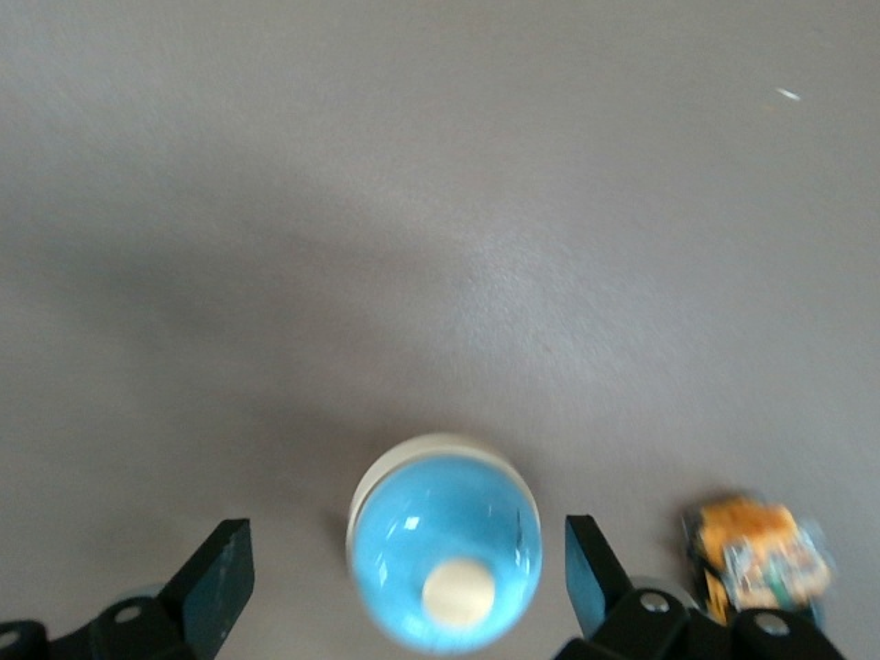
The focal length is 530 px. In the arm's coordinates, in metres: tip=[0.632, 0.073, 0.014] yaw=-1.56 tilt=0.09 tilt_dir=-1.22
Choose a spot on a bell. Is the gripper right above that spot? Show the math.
Bell: at (443, 552)
Going straight down, the gripper lands at: (408, 525)
Error right in the image ≈ 0.009 m
Error up in the image ≈ 0.002 m
Image right, in the arm's axes = (cos(yaw), sin(yaw)) = (cos(-1.56), sin(-1.56)) = (0.011, -1.000)
Image up, in the arm's axes = (-sin(yaw), cos(yaw)) = (1.000, 0.011)
Move = error right * image right + error up * image up = 0.009 * (0.011, -1.000) + 0.002 * (1.000, 0.011) = (0.002, -0.009) m
New position = tip + move = (0.632, 0.073) + (0.002, -0.009) = (0.634, 0.064) m
Distance to move = sqrt(0.002^2 + (-0.009)^2) = 0.009 m
Lined up (within 0.02 m)? 0.009 < 0.02, so yes
